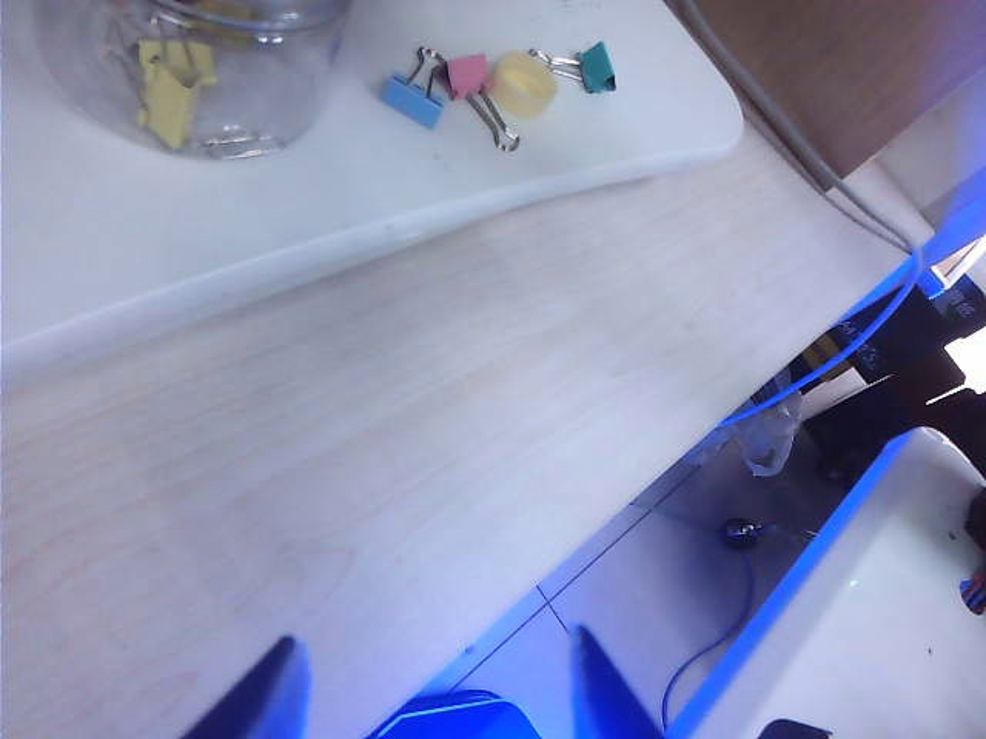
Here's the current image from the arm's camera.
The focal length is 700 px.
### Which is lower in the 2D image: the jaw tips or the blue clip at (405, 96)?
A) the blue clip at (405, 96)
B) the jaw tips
B)

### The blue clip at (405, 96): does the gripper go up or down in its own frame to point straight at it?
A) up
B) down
A)

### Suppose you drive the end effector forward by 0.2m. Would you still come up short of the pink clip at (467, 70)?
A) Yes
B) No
A)

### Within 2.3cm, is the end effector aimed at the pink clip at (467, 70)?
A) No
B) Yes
A)

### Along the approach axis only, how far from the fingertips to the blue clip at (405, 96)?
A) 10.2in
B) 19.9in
A)

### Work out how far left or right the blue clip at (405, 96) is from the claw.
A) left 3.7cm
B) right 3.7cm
A)

